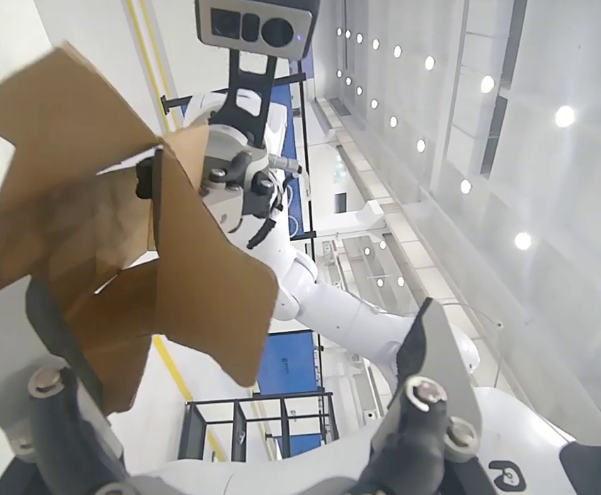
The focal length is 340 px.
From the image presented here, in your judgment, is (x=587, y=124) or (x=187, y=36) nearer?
(x=187, y=36)

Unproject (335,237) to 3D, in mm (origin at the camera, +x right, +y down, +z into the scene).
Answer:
(658, -189, 6813)

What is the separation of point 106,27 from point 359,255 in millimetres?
5590

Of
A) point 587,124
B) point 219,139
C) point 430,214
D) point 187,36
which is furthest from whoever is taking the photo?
point 430,214

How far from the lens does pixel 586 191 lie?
4059 millimetres

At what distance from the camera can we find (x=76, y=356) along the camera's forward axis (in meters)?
0.082

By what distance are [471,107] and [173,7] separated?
14.153 feet

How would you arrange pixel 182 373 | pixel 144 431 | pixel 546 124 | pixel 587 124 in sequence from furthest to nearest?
pixel 546 124 > pixel 587 124 > pixel 182 373 > pixel 144 431

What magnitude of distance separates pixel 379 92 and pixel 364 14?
1.367m

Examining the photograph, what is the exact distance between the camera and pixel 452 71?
5.403 meters

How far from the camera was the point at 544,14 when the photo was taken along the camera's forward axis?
4199 mm

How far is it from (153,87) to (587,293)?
16.295 feet

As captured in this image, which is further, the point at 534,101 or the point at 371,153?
the point at 371,153

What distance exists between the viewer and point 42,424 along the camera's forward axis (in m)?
0.055

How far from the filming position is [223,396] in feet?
10.967

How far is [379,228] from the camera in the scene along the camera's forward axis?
6.800 metres

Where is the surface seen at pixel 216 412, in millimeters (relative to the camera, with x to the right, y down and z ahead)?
(-735, 1483, 2836)

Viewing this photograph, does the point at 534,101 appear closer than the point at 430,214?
Yes

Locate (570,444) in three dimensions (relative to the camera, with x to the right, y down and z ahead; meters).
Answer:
(0.316, 0.227, 0.398)

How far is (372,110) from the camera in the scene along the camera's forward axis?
23.859 ft

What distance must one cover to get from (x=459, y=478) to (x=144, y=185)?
0.199 meters

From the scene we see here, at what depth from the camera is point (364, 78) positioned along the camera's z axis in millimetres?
7268

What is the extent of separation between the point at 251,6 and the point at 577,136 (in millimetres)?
5042
